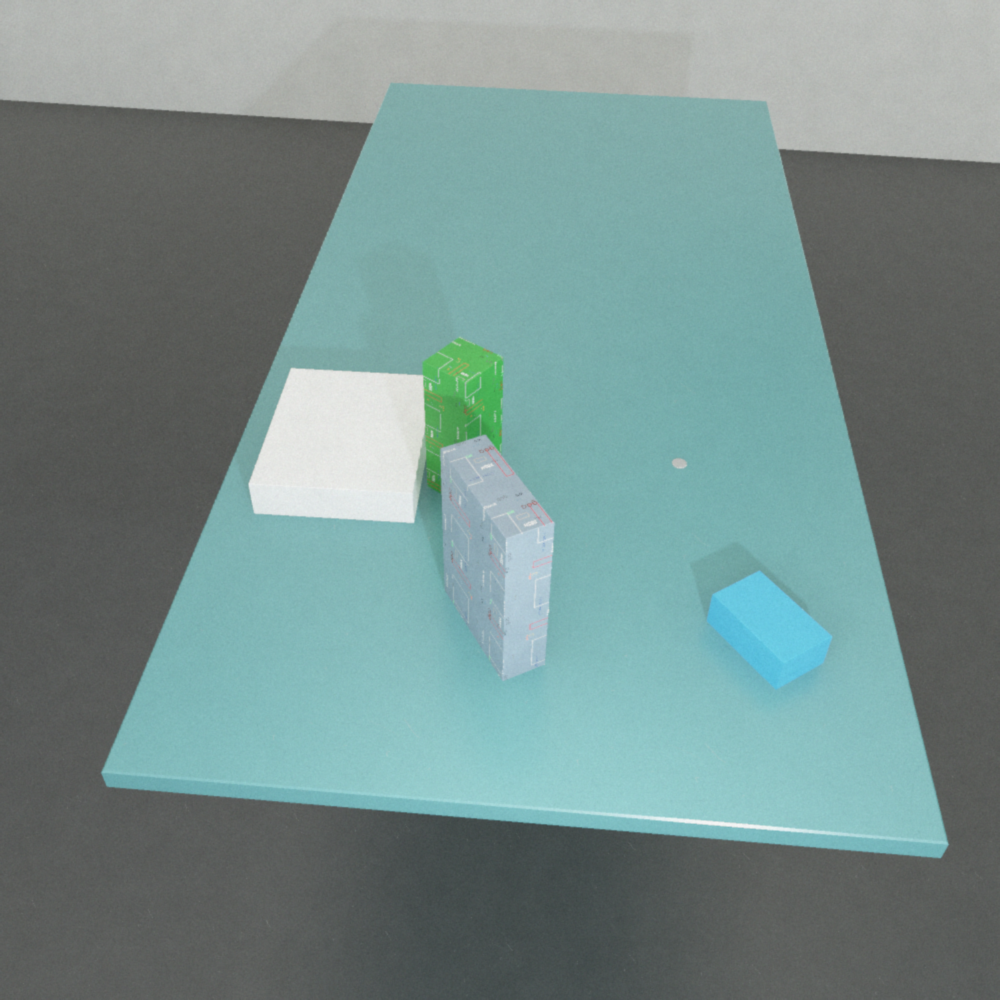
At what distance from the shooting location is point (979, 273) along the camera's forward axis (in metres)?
3.672

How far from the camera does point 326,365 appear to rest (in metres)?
1.645

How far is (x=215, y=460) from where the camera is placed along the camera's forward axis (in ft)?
9.467

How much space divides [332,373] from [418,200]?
645 millimetres

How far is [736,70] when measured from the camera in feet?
13.753

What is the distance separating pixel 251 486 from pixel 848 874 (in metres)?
1.387

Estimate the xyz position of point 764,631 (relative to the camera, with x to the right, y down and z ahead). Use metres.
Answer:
(0.297, 0.148, 1.199)

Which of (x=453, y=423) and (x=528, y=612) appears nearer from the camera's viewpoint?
(x=528, y=612)

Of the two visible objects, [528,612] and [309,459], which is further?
[309,459]

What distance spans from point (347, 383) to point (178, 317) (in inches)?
81.84

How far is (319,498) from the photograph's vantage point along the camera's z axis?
1.372m

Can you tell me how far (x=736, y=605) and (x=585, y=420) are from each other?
429mm

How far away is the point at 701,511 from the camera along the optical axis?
4.641ft

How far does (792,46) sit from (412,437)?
338.1cm

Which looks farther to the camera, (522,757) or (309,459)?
(309,459)

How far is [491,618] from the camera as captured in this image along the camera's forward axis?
1169 millimetres

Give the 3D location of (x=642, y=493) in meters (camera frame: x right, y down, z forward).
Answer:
(0.192, -0.009, 1.439)

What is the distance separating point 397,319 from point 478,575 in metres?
0.704

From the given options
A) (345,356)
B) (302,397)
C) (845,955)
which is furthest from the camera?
(845,955)

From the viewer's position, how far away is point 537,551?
1085 mm

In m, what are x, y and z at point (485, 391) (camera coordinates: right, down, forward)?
(-0.018, -0.134, 1.316)

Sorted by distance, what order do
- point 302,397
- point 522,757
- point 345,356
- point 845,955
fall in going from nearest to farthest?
1. point 522,757
2. point 302,397
3. point 345,356
4. point 845,955

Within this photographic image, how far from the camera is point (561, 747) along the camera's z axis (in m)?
1.139
